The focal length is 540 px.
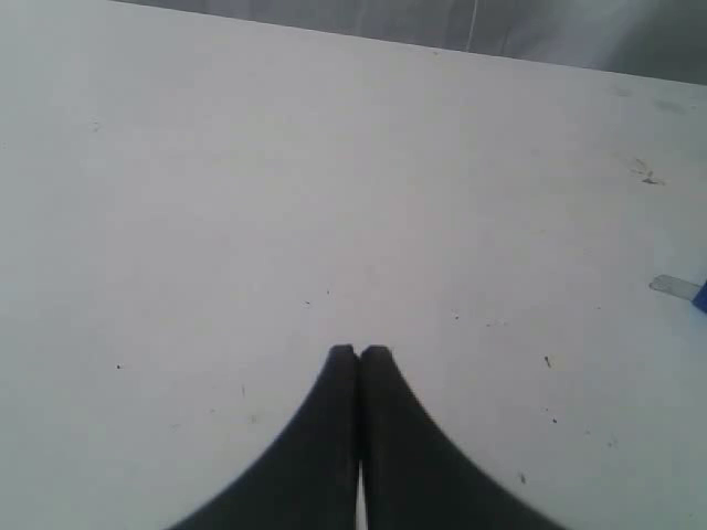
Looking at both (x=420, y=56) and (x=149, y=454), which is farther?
(x=420, y=56)

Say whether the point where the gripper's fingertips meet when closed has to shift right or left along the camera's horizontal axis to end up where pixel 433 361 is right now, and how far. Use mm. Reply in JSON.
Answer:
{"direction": "right", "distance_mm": 43}

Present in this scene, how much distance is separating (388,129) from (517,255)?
0.184 meters

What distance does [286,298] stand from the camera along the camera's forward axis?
322 millimetres

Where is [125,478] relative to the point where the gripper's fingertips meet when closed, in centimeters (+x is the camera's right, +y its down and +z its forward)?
(-9.8, 6.9, 11.3)

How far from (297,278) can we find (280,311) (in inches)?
1.17

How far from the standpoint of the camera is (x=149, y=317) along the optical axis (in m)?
0.300

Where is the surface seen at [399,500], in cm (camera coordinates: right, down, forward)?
(0.6, 3.1, 6.4)

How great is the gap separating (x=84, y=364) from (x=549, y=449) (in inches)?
9.14

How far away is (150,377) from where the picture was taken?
272 millimetres

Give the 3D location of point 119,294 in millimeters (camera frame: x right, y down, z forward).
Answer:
(-132, 31, 312)

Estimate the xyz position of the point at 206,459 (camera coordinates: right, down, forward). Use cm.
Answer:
(-6.4, 9.7, 24.2)

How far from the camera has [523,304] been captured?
1.123 ft

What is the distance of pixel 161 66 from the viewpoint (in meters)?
0.549

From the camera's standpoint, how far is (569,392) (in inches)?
11.54

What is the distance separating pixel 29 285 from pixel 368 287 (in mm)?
194

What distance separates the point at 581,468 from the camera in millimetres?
259

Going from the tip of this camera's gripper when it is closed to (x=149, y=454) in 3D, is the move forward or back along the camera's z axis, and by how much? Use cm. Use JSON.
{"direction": "forward", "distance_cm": 12.2}

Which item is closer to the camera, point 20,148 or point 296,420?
point 296,420

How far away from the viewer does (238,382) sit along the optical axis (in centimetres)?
27.5

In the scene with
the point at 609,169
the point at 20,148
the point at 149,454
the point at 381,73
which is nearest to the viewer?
the point at 149,454

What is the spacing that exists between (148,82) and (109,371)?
33.7cm

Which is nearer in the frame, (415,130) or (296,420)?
(296,420)

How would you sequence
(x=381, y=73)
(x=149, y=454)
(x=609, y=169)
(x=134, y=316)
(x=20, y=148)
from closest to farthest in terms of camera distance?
1. (x=149, y=454)
2. (x=134, y=316)
3. (x=20, y=148)
4. (x=609, y=169)
5. (x=381, y=73)

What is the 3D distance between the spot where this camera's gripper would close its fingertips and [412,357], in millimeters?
185

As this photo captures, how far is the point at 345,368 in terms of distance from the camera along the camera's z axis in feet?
0.338

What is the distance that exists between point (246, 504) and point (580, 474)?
9.48 inches
